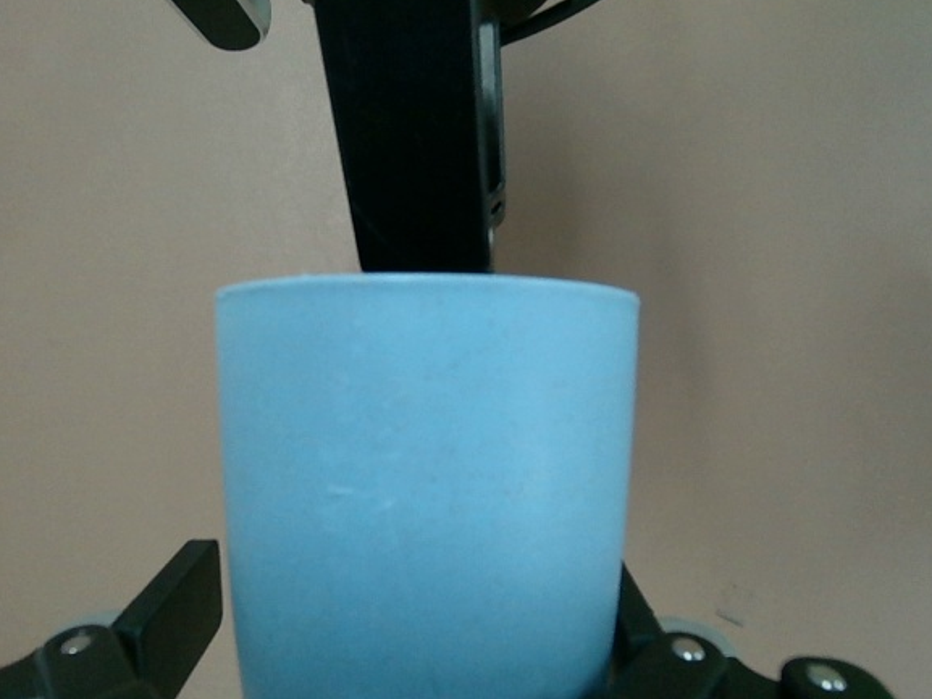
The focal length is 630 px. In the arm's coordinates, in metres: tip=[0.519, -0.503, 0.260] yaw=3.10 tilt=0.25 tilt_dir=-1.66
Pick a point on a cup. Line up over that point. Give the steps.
Cup: pixel (427, 430)
Where the gripper would land: (398, 580)
Gap right in the image: about 0.008 m
Gap up in the image: about 0.037 m
Image right, in the arm's axes = (cos(yaw), sin(yaw)) = (cos(3.10), sin(3.10)) = (-0.999, 0.042)
Image up, in the arm's axes = (-sin(yaw), cos(yaw)) = (-0.042, -0.999)
Move = gap right * image right + gap up * image up = 0.008 * (-0.999, 0.042) + 0.037 * (-0.042, -0.999) = (-0.010, -0.037) m
Goal = tip + move = (0.519, -0.503) + (-0.010, -0.037) = (0.509, -0.540) m
Distance to move = sqrt((-0.010)^2 + (-0.037)^2) = 0.038 m
Lined up before the move (within 0.02 m)? 0.038 >= 0.02, so no
